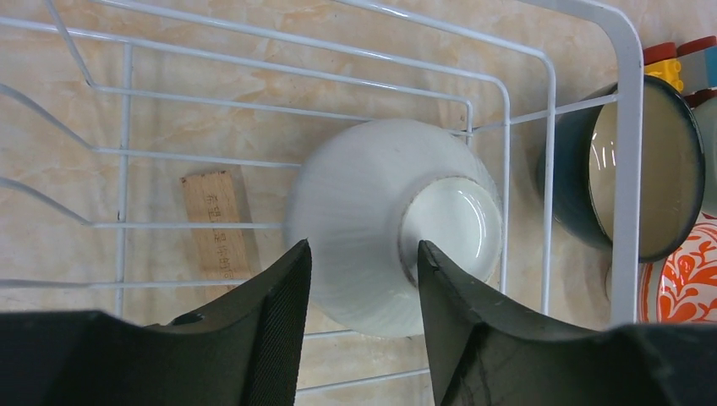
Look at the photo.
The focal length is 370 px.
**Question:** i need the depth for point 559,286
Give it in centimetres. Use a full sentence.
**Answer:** The distance from the camera to point 559,286 is 30.1 centimetres.

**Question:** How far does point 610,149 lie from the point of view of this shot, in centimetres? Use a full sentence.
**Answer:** Measured from the camera, point 610,149 is 22.4 centimetres away.

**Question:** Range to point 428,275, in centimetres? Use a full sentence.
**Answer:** The camera is separated from point 428,275 by 11.9 centimetres.

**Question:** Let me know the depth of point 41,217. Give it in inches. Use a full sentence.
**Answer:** The estimated depth of point 41,217 from the camera is 6.8 inches.

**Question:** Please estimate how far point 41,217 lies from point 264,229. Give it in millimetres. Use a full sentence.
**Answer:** The Euclidean distance from point 41,217 to point 264,229 measures 105 millimetres.

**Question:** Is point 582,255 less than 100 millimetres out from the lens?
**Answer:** no

